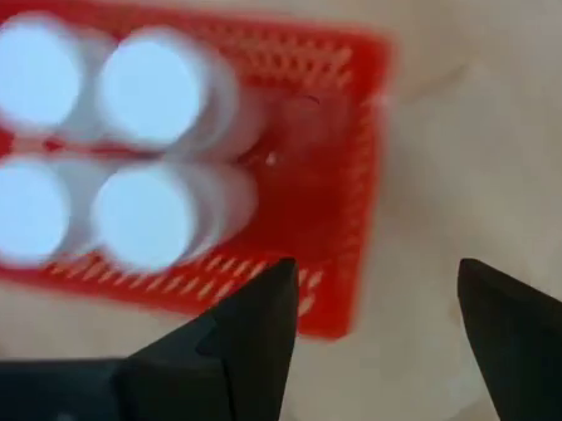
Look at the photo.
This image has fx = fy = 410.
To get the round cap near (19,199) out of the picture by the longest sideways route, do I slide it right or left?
right
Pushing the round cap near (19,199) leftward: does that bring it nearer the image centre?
no
